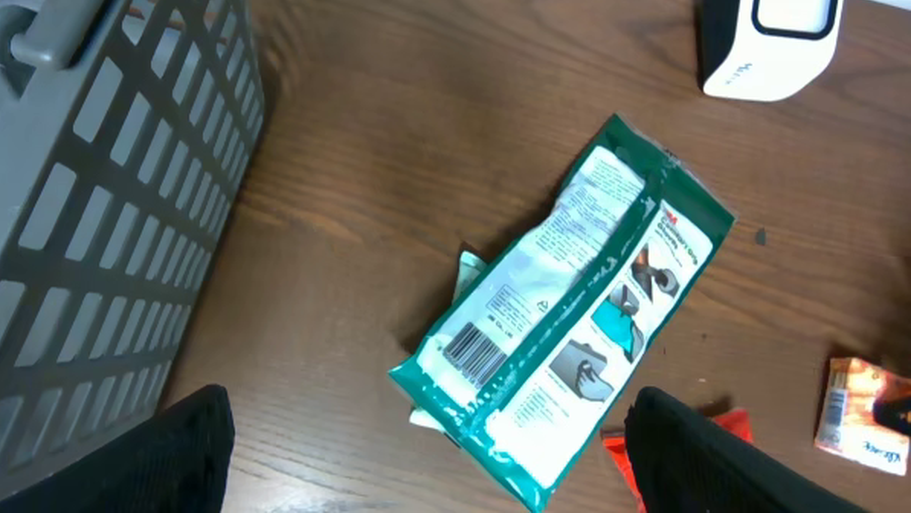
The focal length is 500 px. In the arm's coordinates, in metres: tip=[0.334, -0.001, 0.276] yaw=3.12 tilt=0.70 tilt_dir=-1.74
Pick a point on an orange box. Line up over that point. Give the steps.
Orange box: at (852, 437)
Going straight down, the gripper lands at: (375, 369)
Offset right in the picture ≈ 0.365 m
Offset up in the picture ≈ -0.048 m
Picture right, in the arm's axes = (cos(yaw), sin(yaw)) = (cos(3.12), sin(3.12)) = (-1.000, 0.022)
Picture up, in the arm's axes = (-sin(yaw), cos(yaw)) = (-0.022, -1.000)
Move = offset right · picture right + offset up · picture up = 0.365 · (-1.000, 0.022) + (-0.048) · (-0.022, -1.000) = (-0.364, 0.056) m
New position = tip + move = (0.334, -0.001) + (-0.364, 0.056) = (-0.030, 0.055) m
Length of the move = √((-0.364)² + 0.056²) = 0.368 m
Lined up before moving (within 0.02 m)? 0.368 ≥ 0.02, so no
